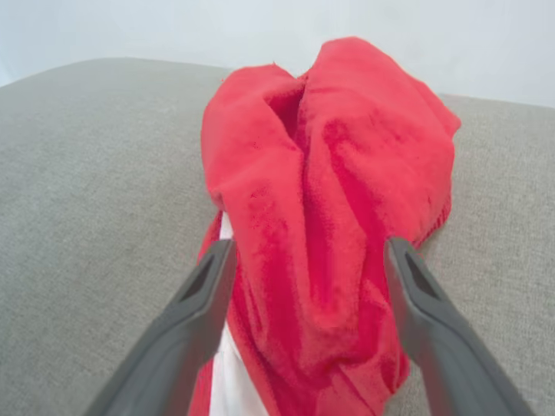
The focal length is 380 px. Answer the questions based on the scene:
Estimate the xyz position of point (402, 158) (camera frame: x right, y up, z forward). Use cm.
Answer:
(5.7, 2.3, 16.6)

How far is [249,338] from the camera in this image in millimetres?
137

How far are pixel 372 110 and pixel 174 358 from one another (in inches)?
5.39

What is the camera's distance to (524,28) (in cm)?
45.6

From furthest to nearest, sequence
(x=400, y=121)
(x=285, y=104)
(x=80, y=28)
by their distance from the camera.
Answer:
(x=80, y=28) > (x=285, y=104) > (x=400, y=121)

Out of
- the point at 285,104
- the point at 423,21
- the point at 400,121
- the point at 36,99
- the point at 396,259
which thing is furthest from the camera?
the point at 423,21

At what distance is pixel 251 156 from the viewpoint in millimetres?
166

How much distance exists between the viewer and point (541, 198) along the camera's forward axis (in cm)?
21.4

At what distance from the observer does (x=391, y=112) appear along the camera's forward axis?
0.171 meters

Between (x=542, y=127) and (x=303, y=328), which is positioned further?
(x=542, y=127)

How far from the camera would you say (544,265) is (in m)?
0.173

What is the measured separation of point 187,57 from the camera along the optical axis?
743 mm

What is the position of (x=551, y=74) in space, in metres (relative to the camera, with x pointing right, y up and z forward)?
(0.362, 0.179, 0.463)

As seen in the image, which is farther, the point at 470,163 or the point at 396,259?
the point at 470,163

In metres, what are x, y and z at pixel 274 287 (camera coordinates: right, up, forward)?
(-0.001, -0.029, 0.135)

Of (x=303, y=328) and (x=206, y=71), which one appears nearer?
(x=303, y=328)

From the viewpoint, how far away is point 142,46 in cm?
78.8

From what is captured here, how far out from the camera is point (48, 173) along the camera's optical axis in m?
0.297

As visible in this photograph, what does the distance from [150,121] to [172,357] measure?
0.307 metres

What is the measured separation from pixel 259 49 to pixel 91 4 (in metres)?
0.384

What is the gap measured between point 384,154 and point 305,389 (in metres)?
0.102

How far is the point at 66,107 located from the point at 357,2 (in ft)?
1.333

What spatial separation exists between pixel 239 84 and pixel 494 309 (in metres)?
0.172
